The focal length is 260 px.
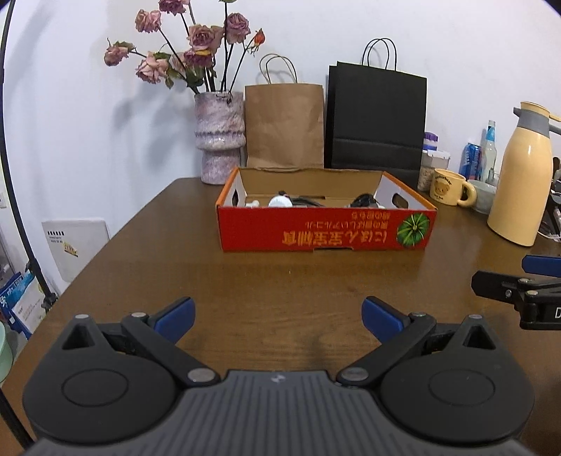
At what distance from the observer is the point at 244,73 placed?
2.039 ft

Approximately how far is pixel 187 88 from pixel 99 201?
516mm

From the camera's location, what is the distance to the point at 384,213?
34.6cm

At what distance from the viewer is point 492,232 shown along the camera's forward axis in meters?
0.45

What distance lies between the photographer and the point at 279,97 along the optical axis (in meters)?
0.61

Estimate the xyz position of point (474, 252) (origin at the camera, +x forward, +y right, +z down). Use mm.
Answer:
(374, 350, 33)

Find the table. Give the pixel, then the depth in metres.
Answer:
(274,280), 0.314 metres

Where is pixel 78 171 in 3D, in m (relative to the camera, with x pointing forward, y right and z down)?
(0.732, -0.735, -0.231)

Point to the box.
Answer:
(324, 230)

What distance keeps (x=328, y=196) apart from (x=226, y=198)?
0.27m

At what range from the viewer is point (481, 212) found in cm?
54.8

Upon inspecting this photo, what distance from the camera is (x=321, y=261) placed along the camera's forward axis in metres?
0.35

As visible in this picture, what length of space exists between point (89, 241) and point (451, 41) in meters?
1.50

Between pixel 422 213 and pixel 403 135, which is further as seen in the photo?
pixel 403 135

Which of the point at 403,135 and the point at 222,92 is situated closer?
the point at 222,92

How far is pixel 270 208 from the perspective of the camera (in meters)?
0.34

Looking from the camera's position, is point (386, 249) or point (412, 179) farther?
point (412, 179)

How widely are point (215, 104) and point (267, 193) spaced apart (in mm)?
249

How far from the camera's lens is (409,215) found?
350 mm
